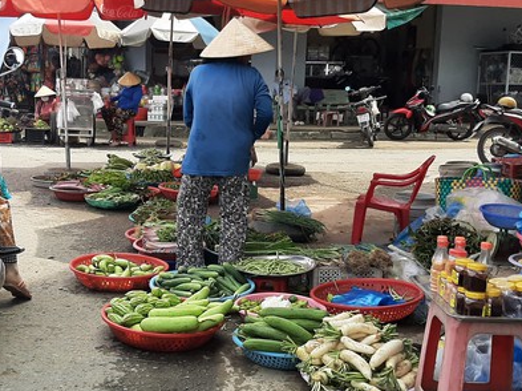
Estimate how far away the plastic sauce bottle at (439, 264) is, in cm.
370.2
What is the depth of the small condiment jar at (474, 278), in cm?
333.8
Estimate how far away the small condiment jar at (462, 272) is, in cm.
338.3
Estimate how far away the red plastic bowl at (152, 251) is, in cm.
653.5
